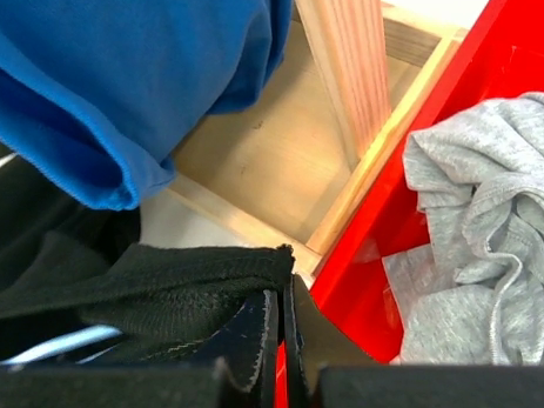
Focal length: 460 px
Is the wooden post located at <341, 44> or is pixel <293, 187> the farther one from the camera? Pixel <293, 187>.
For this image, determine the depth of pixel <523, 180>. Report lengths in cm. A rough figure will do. 22 cm.
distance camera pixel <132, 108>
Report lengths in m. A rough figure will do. 0.25 m.
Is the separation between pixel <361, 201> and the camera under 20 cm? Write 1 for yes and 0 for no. 0
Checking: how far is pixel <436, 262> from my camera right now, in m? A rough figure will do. 0.29 m.
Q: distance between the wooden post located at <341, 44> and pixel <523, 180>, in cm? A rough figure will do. 11 cm.
